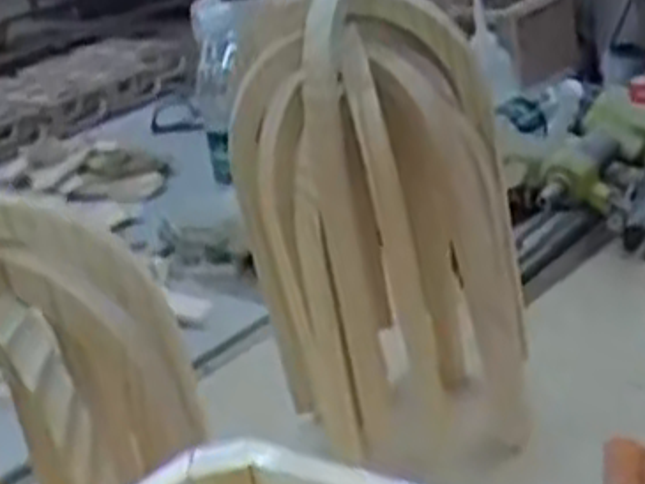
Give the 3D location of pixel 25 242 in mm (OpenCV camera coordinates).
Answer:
(-115, 0, 456)

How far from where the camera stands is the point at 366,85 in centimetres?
63.7

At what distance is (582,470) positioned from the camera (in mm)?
683

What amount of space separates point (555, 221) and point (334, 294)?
393 millimetres

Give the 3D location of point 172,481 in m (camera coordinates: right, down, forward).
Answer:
(-0.041, 0.065, 0.316)

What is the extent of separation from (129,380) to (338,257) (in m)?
0.22

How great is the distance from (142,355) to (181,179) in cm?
88.7

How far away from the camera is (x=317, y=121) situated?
628 millimetres

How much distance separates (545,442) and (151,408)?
1.060 feet

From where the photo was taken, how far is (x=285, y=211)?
66.1 cm

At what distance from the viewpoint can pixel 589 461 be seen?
0.69 metres

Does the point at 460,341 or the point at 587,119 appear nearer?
the point at 460,341

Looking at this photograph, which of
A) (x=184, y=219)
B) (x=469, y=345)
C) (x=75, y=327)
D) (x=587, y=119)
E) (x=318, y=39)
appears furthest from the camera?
(x=184, y=219)

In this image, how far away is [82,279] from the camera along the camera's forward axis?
457 mm

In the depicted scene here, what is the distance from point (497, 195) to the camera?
0.69 meters

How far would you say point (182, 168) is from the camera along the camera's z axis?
1.34 m

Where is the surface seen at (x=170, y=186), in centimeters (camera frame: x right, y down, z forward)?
(-17.4, -6.4, 133.5)

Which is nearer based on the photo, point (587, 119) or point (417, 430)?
point (417, 430)

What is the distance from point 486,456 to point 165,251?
512 mm

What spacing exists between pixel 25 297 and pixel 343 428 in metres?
0.30

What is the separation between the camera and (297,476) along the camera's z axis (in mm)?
303

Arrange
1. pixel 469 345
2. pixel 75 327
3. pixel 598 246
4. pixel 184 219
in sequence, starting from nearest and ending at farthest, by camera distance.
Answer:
pixel 75 327 < pixel 469 345 < pixel 598 246 < pixel 184 219

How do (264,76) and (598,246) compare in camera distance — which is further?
(598,246)
